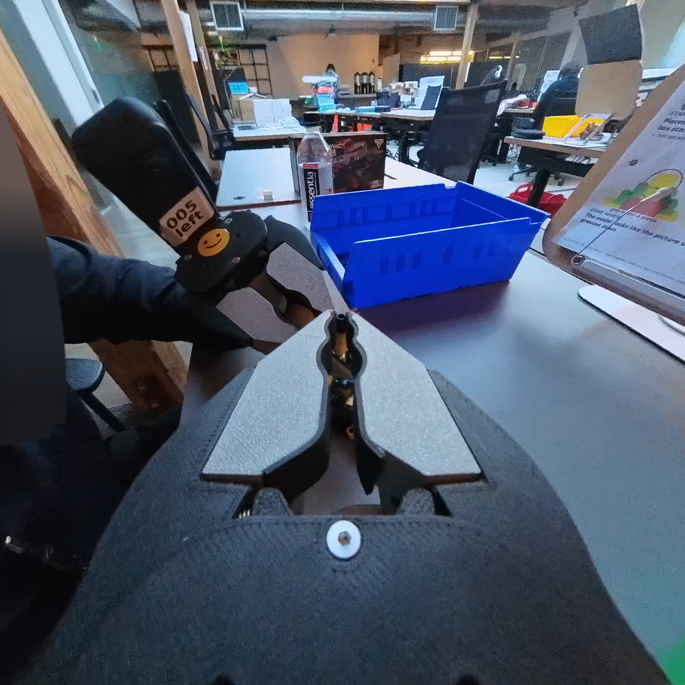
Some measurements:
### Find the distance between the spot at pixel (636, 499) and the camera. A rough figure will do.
0.21 m

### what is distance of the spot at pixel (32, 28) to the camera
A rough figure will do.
2.77 m

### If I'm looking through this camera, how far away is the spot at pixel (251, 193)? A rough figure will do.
0.88 m

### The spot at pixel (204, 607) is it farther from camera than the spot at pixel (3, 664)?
no

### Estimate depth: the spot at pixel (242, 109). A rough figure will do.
3.40 m

